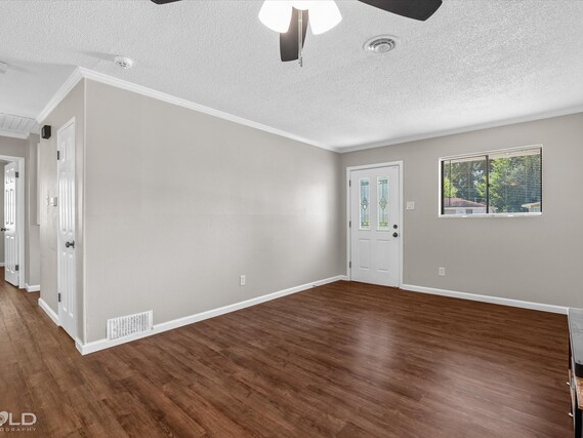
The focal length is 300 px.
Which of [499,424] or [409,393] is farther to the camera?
[409,393]

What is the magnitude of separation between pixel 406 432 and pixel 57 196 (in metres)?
3.91

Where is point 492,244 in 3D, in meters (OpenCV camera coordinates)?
(2.84, 0.36, 4.22)

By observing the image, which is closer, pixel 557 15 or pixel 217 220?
pixel 557 15

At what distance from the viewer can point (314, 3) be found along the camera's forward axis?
1.38 m

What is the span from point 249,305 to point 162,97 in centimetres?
278

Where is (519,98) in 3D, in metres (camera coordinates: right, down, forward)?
(2.52, -1.32, 3.30)

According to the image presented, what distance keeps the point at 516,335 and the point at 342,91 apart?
10.2 feet

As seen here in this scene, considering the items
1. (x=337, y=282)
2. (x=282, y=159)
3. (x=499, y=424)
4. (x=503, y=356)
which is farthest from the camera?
(x=337, y=282)

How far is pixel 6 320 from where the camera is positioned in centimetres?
354

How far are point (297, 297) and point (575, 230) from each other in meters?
3.67

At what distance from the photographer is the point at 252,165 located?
4232mm

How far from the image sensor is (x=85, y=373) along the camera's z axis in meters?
2.38

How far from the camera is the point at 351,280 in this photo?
19.0 feet

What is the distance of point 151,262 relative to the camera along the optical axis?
316 cm

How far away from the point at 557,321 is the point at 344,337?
2.58m

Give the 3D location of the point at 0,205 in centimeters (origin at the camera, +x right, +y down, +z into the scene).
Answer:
(-684, -31, 713)

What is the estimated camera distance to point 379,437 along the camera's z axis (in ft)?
5.54

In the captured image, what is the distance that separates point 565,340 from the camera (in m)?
2.97

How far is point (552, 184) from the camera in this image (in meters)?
3.79

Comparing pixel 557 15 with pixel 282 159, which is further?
pixel 282 159

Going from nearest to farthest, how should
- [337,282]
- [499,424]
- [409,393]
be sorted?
[499,424] < [409,393] < [337,282]

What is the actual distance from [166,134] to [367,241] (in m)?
3.82
